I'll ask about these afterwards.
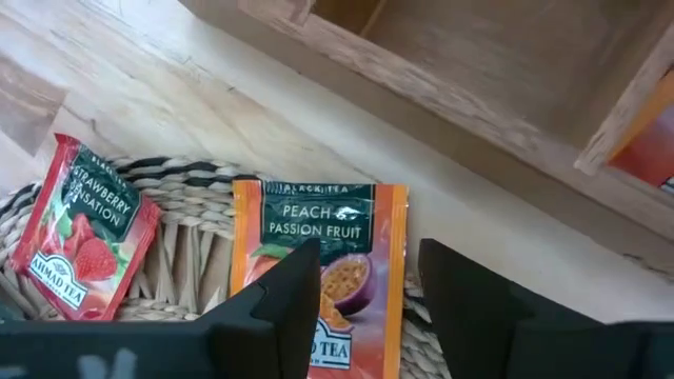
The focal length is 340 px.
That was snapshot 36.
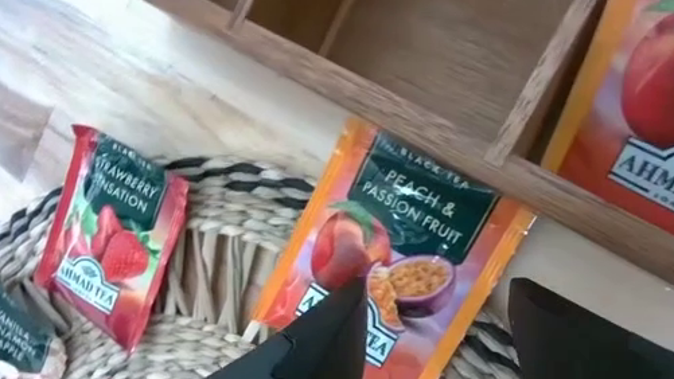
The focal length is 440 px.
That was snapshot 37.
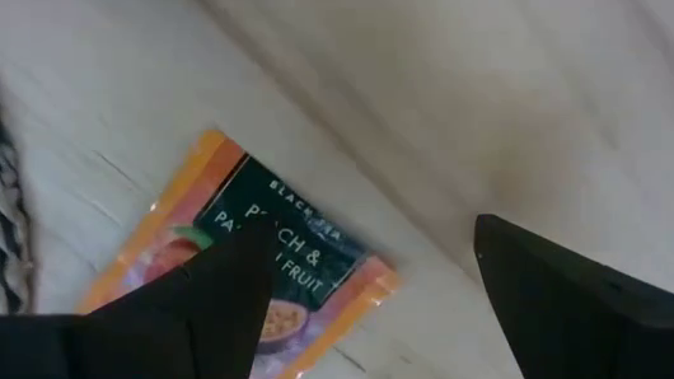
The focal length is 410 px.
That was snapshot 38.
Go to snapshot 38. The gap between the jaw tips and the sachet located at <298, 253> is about 2.4 cm.
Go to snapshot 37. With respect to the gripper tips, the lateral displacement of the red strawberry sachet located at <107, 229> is 12.7 cm left.
